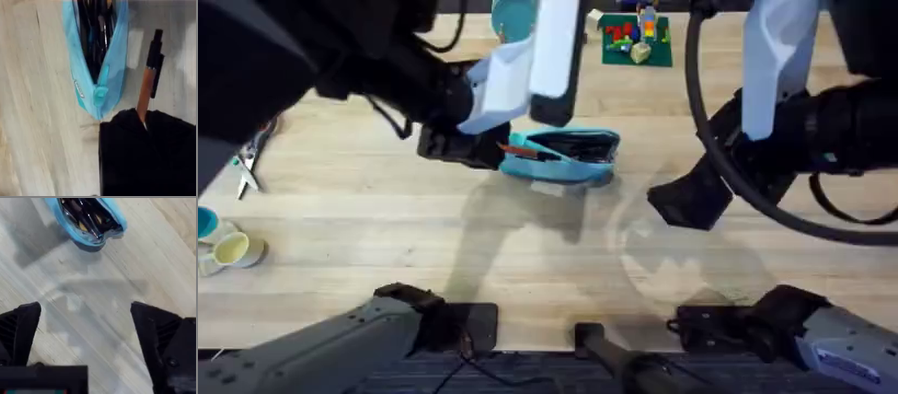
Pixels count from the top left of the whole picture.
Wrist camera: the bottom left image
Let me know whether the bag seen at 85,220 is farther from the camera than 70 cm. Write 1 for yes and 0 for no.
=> 0
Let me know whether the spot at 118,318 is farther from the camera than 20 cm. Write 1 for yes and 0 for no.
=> 1
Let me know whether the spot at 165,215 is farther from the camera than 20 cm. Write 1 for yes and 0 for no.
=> 1
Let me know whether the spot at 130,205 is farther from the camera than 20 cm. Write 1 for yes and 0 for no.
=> 1
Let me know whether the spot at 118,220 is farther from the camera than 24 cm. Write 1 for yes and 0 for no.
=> 1
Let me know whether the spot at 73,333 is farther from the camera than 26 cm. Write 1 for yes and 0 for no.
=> 1
